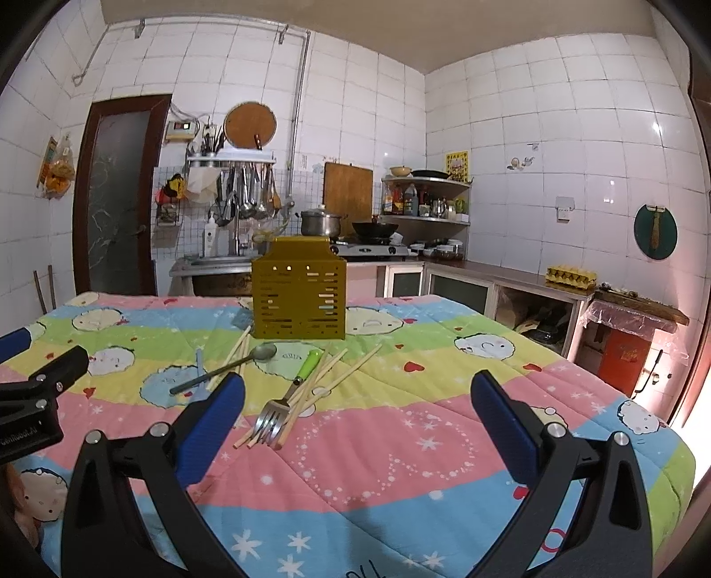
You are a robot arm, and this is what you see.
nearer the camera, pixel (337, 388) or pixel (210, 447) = pixel (210, 447)
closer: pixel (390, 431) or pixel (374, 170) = pixel (390, 431)
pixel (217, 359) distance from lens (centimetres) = 33.9
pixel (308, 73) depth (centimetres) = 160.9
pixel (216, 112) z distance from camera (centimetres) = 136.8
